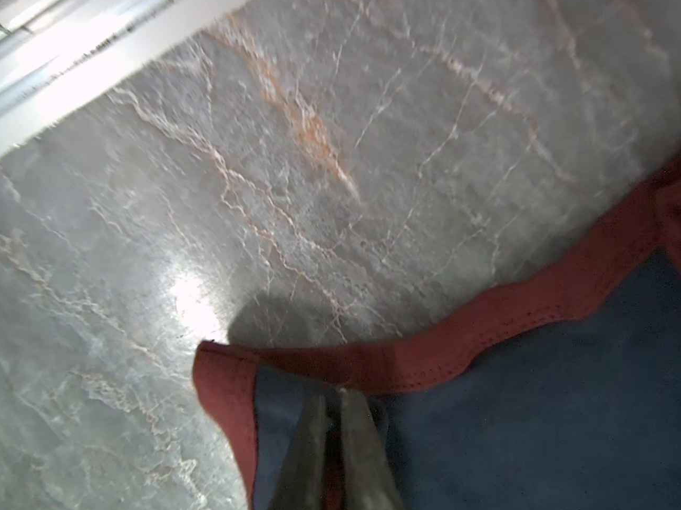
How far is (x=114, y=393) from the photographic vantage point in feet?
0.45

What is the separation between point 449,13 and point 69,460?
205 mm

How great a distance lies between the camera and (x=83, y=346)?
0.437 feet

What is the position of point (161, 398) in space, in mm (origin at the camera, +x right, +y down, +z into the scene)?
(-67, 49, 135)

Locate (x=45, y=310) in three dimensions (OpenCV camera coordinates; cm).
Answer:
(-11.0, 1.9, 13.2)

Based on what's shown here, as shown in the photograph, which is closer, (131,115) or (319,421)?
(319,421)

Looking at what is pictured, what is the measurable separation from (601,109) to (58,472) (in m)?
0.23

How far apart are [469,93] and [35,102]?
15.0 centimetres

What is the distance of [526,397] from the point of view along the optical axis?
0.12m

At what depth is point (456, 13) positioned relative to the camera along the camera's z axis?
10.8 cm

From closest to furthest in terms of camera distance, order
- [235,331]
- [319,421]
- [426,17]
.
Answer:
[319,421] → [426,17] → [235,331]

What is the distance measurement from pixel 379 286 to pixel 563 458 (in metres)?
0.08

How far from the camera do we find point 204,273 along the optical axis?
0.13 meters

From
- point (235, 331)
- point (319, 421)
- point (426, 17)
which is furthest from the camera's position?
point (235, 331)

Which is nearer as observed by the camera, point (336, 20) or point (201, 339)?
point (336, 20)

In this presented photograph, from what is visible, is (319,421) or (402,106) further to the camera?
(402,106)

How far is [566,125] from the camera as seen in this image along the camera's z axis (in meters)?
0.11

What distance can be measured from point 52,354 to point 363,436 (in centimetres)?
12.4

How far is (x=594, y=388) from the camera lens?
11.7cm

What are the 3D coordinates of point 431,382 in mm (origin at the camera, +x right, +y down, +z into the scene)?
(30, 39, 121)

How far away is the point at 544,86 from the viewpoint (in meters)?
0.11

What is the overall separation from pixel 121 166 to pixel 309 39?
3.05 inches

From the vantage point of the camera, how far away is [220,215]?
123 mm
